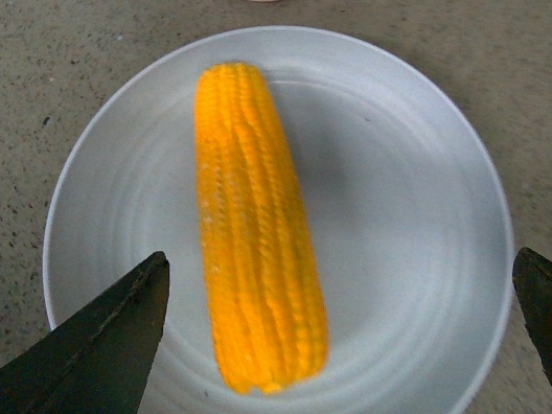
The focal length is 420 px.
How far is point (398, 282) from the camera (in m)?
0.216
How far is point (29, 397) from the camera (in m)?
0.059
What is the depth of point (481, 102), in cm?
26.1
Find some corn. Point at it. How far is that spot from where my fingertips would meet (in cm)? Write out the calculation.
Where the fingertips would meet: pixel (338, 261), depth ≈ 10.0 cm
Corn: pixel (259, 268), depth ≈ 17.3 cm
Ahead = object depth - fingertip depth = 17.3 - 10.0 = 7.3 cm
Right of the fingertips ≈ -2.7 cm
Down from the fingertips ≈ 1.9 cm
Straight-line distance = √(ahead² + right² + down²) = √(7.3² + (-2.7)² + 1.9²) = 8.0 cm
